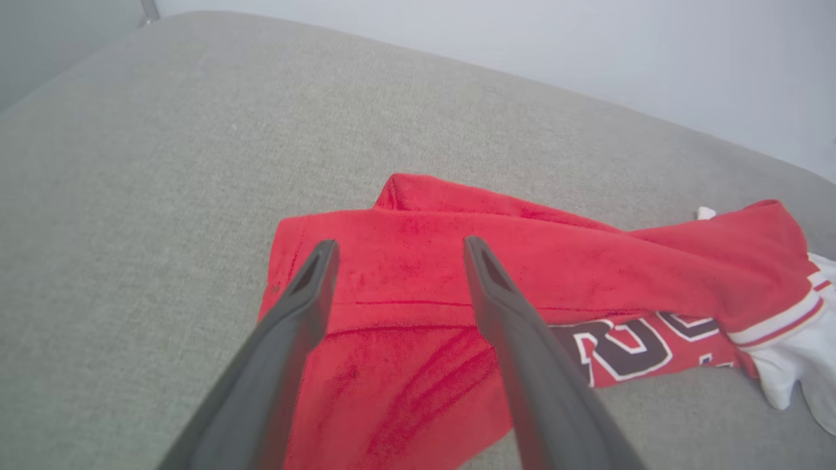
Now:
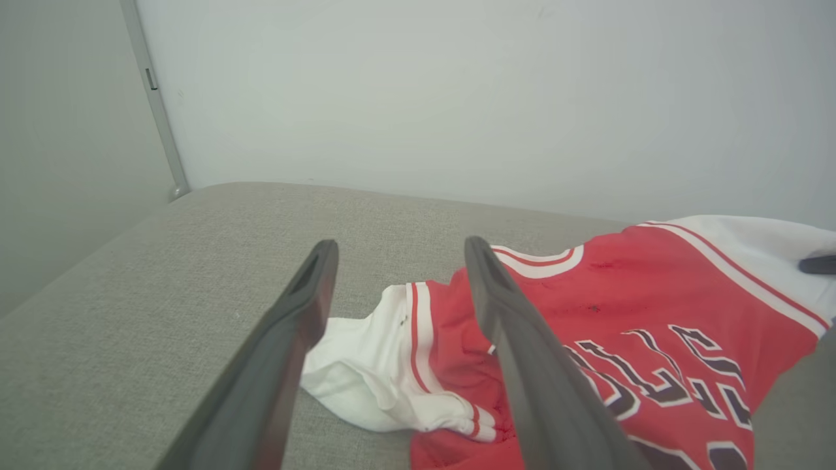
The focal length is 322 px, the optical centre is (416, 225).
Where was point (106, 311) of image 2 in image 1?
[97, 116]
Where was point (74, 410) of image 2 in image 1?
[83, 194]
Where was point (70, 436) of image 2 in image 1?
[82, 213]
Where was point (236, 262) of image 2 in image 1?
[228, 84]
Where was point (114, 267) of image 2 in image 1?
[98, 79]
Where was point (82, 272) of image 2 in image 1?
[64, 81]
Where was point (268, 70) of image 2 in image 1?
out of view
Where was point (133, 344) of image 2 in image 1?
[132, 145]
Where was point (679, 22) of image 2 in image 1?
out of view
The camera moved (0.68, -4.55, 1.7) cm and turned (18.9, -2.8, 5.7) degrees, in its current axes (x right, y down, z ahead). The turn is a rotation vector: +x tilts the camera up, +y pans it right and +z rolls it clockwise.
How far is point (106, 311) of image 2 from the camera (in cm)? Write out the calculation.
Match in image 1: (97, 116)
Lens distortion: too large to triangulate
Depth by eye: about 24.3 cm
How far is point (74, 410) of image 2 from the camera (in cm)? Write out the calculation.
Match in image 1: (83, 194)
Lens distortion: too large to triangulate
Depth by eye: about 17.8 cm
